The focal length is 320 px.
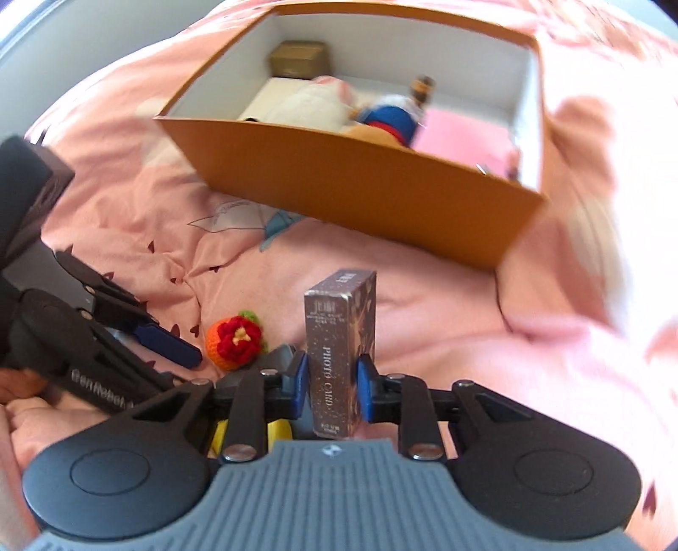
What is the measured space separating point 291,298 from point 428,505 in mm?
218

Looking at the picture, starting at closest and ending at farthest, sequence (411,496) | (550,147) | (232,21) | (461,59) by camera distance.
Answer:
(411,496), (550,147), (461,59), (232,21)

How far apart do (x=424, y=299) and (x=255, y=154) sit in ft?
0.545

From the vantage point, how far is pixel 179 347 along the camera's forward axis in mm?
213

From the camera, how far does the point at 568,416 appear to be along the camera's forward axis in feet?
0.409

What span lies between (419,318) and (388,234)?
0.075m

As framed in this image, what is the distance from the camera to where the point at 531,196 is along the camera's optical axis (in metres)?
0.143

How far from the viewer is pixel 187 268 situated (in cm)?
28.7

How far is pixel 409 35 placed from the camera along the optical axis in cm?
25.6

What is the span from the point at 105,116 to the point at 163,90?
3.11 inches

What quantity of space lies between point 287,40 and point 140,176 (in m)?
0.246

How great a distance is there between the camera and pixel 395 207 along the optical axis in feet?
0.701

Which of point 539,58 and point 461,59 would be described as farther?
point 461,59

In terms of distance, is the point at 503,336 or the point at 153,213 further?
the point at 153,213

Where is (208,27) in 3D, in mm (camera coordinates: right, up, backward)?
(-235, 479, -406)

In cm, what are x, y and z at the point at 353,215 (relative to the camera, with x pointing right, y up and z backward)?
(1.5, 5.6, -25.0)

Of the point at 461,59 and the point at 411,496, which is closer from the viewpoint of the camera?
the point at 411,496

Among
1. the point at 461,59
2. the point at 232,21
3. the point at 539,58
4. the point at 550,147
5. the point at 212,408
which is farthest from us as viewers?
the point at 232,21

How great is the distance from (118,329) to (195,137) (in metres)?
0.162

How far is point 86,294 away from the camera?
0.148m

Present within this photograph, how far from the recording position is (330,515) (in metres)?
0.040

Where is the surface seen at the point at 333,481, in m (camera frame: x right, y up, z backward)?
(0.000, -0.034, -0.048)

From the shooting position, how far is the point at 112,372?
0.346ft
